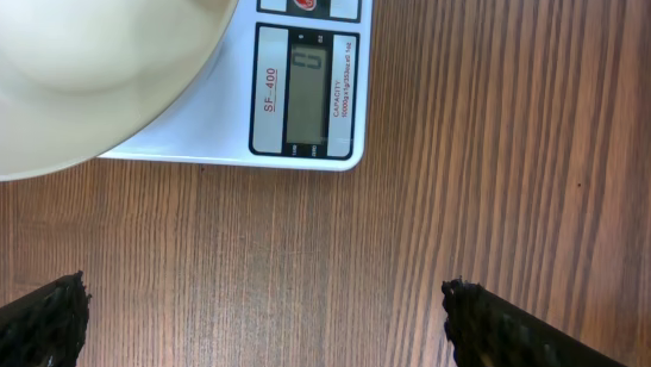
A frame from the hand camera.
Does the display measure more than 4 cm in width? Nope
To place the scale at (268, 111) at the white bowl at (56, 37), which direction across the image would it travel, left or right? left
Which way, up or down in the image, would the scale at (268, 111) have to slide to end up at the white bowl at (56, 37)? up
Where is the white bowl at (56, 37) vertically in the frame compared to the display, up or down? up
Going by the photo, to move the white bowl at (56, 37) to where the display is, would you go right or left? right
